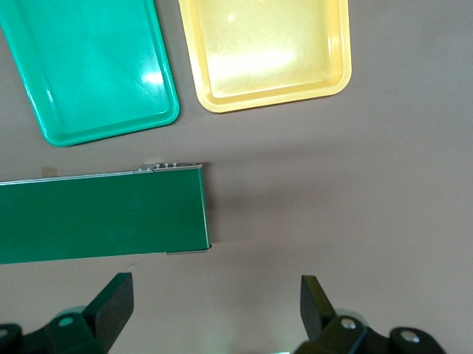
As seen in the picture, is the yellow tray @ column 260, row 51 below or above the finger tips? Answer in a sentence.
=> The yellow tray @ column 260, row 51 appears above the finger tips in the picture.
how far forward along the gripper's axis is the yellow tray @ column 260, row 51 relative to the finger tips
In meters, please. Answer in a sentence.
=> Looking down the gripper's axis, the fingertips are behind the yellow tray @ column 260, row 51 by 0.36 meters.
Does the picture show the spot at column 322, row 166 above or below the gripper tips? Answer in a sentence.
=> In the picture, the spot at column 322, row 166 is above the gripper tips.
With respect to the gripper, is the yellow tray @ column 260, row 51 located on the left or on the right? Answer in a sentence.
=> The yellow tray @ column 260, row 51 is positioned to the gripper's right.
